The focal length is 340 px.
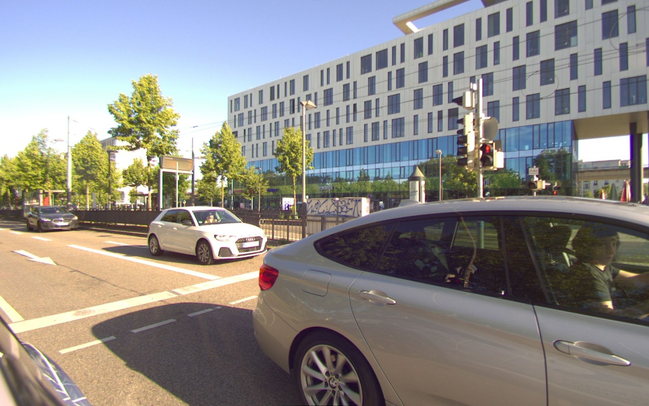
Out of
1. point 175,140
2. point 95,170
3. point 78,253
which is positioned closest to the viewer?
point 78,253

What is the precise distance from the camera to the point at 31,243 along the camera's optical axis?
49.3 ft

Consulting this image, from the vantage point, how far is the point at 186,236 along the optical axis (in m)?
8.76

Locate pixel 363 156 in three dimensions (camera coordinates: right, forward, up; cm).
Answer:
(676, 5207, 681)

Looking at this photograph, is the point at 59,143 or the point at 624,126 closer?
the point at 59,143

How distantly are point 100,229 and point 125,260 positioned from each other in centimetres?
1406

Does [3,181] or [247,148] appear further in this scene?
[247,148]

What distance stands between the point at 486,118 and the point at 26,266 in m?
12.6

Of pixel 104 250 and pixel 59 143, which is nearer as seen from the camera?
pixel 104 250

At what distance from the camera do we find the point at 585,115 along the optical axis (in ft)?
115

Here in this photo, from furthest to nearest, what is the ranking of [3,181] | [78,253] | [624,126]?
1. [3,181]
2. [624,126]
3. [78,253]

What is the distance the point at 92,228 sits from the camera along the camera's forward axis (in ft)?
70.9

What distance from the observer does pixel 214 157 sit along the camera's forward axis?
3317 cm

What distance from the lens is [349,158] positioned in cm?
5380

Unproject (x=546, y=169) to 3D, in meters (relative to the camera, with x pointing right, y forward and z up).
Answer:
(10.50, 15.60, 1.46)

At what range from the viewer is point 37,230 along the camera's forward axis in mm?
19435

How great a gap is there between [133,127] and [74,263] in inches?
412

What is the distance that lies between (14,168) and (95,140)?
19.2 meters

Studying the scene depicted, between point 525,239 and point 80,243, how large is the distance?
16.8 metres

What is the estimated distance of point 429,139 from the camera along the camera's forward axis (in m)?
45.5

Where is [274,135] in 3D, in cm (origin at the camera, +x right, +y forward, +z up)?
(-873, 6526, 1254)

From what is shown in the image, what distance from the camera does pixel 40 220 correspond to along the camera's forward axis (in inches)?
767

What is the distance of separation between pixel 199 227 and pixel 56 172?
1277 inches
